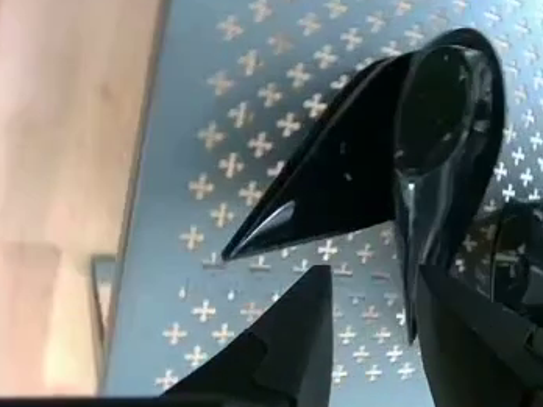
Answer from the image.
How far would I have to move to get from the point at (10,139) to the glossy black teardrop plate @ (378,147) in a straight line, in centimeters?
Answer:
Somewhere around 20.9 cm.
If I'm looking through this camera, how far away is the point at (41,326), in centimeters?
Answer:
Approximately 30.4 cm.
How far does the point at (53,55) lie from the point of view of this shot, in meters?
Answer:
That's 0.276 m.
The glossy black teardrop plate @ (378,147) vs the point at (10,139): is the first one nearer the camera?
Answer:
Yes
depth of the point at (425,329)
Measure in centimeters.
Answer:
It's 9.7 cm away.
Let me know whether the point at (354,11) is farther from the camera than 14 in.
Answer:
No
